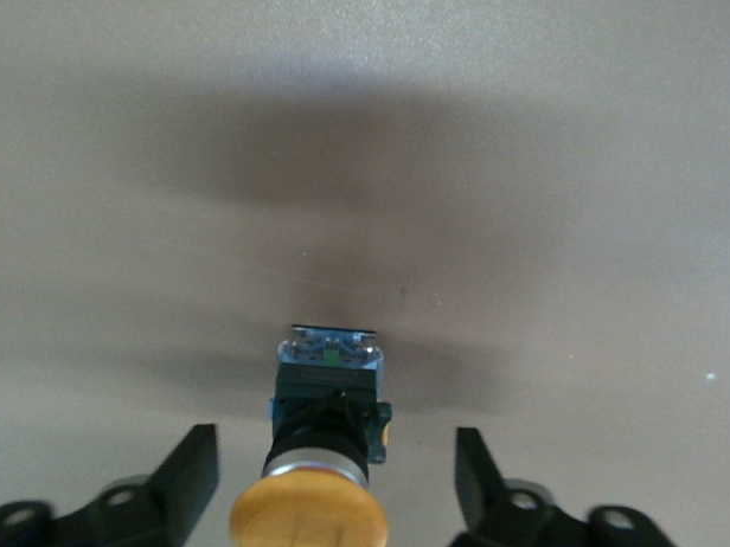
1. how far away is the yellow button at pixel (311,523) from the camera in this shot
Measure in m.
About 0.105 m from the camera.
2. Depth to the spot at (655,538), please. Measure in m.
Approximately 0.093 m.
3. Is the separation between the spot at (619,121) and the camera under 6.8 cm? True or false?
False
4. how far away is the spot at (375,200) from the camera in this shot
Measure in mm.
Close to 154 mm.
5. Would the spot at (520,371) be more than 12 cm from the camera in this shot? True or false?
True
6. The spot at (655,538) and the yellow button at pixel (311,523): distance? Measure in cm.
They're about 7.4 cm apart.
